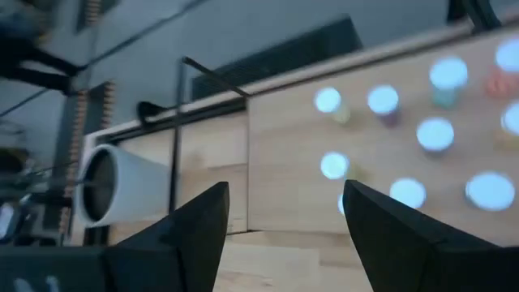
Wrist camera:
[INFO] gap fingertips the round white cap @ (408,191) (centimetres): 15.7
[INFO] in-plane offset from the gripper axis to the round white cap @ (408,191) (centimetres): right 11.0, down 5.5
